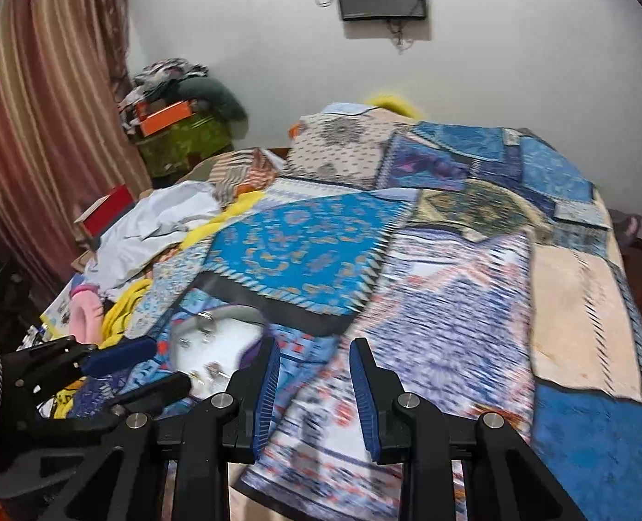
- Depth-wise, point (222, 433) or the green box near (181, 143): which comes first?
- I'd say point (222, 433).
- Quick one: depth of point (458, 149)? Round it.
- 61 cm or so.
- Give me the depth of point (362, 366). Round it.
- It's about 10 cm away.
- does point (259, 247) sit further than 70 cm away from the lens
- nope
- Less than 300 cm from the camera: is that where point (162, 56) is?
- yep
